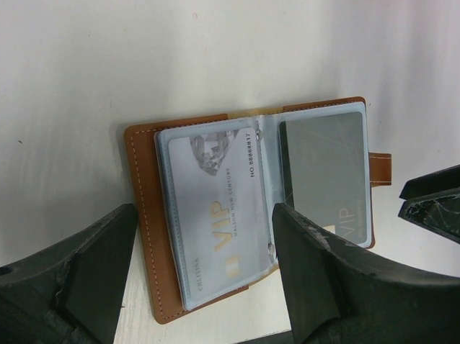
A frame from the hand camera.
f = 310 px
Operator: After rotating the frame by 180°, which direction from the glossy silvery card located at (214,187), left or right, would you look to find the matt dark grey card located at (322,140)?
Robot: left
Operator: Which image direction, right or left, takes a centred tool away from the matt dark grey card located at (322,140)?
Robot: left
